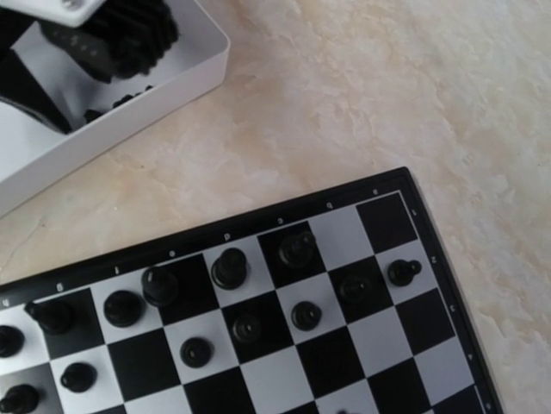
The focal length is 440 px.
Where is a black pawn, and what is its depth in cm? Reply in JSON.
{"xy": [402, 271], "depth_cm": 24.7}
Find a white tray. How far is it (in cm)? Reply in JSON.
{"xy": [26, 148], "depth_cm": 25.3}
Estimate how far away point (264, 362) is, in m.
0.225
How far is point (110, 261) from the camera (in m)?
0.229
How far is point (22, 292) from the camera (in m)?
0.215
